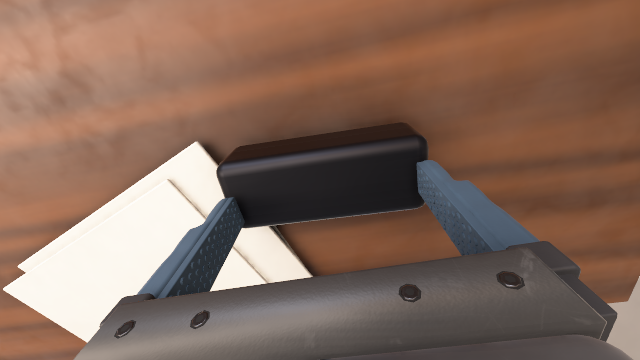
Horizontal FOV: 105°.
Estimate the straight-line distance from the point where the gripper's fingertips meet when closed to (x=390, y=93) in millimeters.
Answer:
83

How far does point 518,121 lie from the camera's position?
174 mm

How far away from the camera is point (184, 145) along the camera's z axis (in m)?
0.19

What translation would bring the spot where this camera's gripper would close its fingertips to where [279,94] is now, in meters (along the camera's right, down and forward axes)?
(-0.031, -0.068, 0.018)

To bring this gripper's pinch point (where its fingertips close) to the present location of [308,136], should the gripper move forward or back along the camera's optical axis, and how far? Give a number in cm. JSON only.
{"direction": "forward", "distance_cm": 2.1}

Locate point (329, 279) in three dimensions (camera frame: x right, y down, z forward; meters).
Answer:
(0.002, 0.025, 0.063)

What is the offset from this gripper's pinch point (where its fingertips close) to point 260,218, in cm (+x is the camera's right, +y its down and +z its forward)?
(-4.2, 1.6, 0.9)

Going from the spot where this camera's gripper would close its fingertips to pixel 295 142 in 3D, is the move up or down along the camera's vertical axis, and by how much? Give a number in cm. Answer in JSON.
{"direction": "up", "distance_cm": 3.4}

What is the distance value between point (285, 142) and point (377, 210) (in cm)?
7.6

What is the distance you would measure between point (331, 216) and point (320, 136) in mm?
54

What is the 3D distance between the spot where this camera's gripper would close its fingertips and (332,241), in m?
0.09

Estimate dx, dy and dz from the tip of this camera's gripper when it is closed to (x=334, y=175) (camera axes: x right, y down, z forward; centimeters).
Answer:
(0.6, -1.1, -0.6)

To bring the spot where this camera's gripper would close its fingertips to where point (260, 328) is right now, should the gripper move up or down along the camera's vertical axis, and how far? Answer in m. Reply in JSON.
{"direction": "down", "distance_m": 0.024}

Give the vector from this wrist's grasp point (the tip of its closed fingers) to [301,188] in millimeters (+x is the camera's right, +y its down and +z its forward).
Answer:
(-14, -4, -1)

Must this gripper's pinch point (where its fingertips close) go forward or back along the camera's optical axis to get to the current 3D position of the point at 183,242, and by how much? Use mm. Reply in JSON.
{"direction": "back", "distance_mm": 34}

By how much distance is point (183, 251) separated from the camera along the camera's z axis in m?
0.11

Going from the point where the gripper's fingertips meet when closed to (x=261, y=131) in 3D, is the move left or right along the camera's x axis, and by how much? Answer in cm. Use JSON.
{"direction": "left", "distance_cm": 4.6}

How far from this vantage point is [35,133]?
18.8 centimetres

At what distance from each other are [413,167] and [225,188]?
0.372 feet

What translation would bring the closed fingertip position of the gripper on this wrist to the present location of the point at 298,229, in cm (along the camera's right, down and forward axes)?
(-2.2, 3.5, 6.8)
